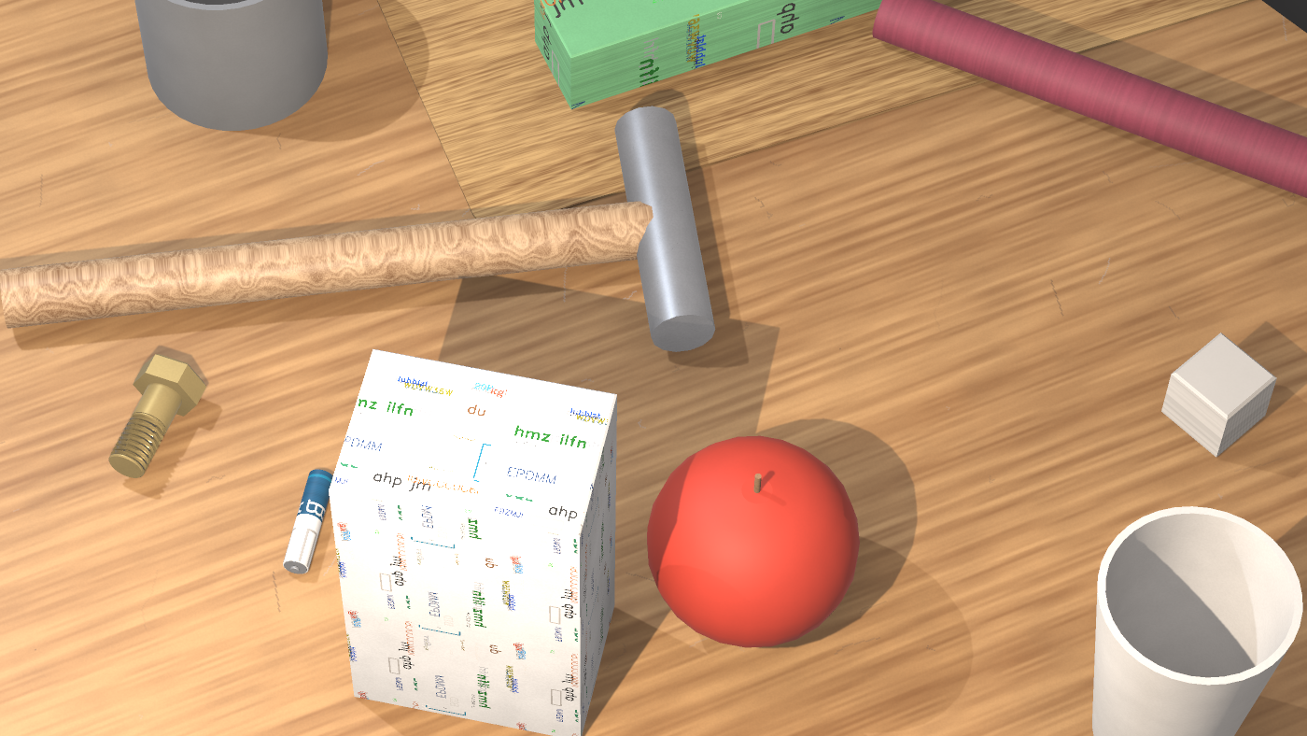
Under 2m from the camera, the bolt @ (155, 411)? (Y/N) Y
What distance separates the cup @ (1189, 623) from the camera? 1.28m
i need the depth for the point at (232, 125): 1.45m
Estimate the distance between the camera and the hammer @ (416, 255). 1.38m
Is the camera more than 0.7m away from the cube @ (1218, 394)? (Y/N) Y
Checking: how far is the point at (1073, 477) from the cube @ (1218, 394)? 0.07m
